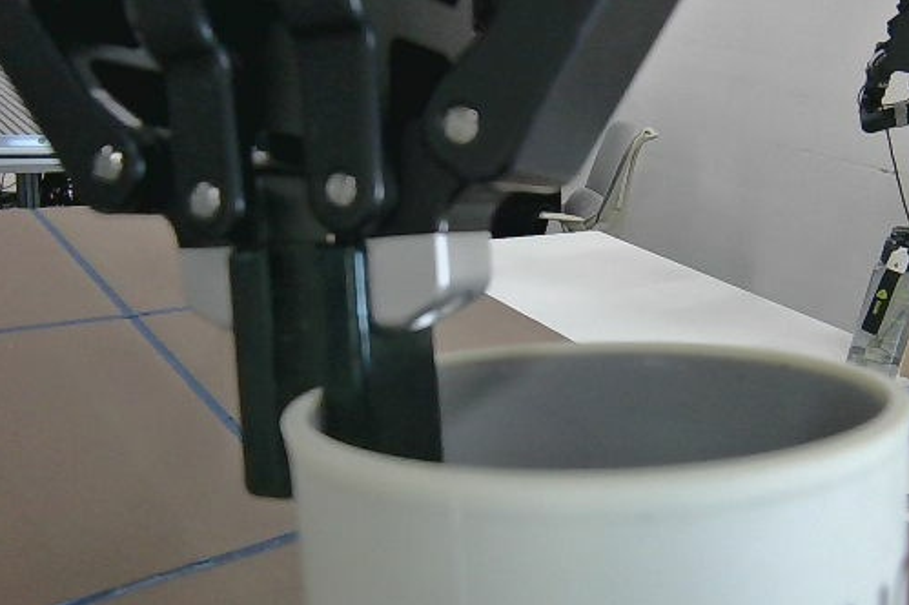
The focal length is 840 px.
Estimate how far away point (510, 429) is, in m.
0.179
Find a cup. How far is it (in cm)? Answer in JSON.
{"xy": [645, 560], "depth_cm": 10.2}
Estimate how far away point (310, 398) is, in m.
0.145
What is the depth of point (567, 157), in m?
0.139
